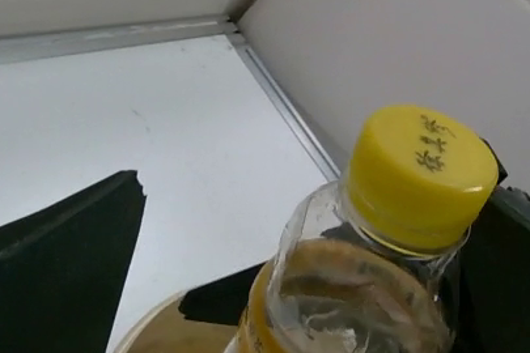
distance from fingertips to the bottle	5.2 cm.
